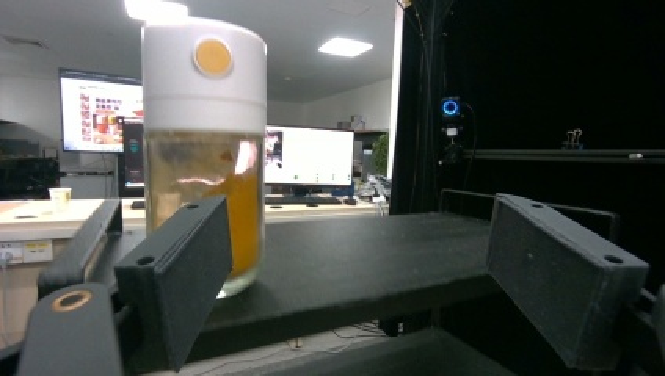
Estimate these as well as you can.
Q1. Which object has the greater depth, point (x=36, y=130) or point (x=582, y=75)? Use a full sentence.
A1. Of point (x=36, y=130) and point (x=582, y=75), the camera is farther from point (x=36, y=130).

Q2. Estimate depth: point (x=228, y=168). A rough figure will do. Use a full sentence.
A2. Point (x=228, y=168) sits 16 cm from the camera.

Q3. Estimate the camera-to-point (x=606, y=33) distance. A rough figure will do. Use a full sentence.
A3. From the viewpoint of this photo, point (x=606, y=33) is 89 cm away.

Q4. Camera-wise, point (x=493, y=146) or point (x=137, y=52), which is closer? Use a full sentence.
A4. Of point (x=493, y=146) and point (x=137, y=52), the shallower in depth is point (x=493, y=146).

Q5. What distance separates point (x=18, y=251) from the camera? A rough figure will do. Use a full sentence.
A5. The camera is separated from point (x=18, y=251) by 116 cm.

